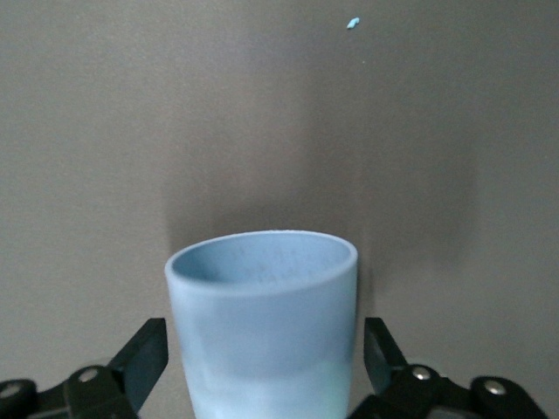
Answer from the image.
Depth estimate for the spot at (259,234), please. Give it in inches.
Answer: 7
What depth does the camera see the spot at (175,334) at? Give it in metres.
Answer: 0.18
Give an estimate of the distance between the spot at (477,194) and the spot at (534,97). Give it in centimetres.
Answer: 6
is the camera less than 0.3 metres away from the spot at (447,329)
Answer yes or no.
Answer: yes
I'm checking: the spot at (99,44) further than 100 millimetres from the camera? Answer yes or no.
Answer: yes
